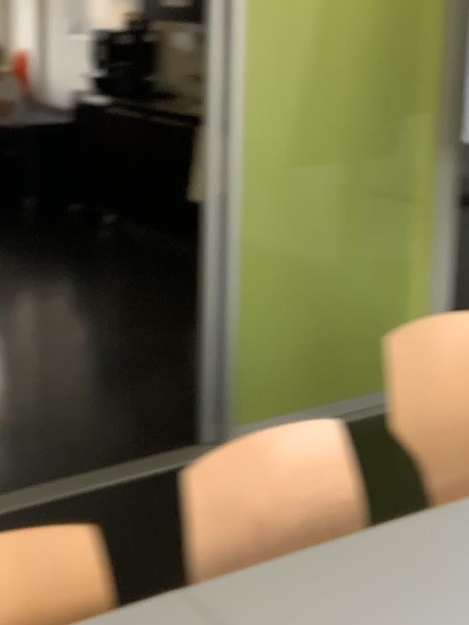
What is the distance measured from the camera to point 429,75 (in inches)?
171

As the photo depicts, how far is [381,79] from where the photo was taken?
4222 mm

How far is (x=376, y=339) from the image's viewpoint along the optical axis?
4525mm

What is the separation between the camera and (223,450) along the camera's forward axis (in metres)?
2.09

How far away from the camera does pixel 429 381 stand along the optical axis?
9.48 ft

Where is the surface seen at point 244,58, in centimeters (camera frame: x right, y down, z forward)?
(3, -87, 387)

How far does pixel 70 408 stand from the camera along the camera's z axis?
4481 mm

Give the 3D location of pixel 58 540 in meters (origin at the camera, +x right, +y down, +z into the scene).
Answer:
(-0.27, 0.35, 1.79)

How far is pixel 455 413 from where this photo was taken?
9.58 feet

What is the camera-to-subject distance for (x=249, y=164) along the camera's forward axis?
398 centimetres

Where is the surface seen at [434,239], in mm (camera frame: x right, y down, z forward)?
(809, -297, 4579)

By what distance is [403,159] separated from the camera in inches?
173
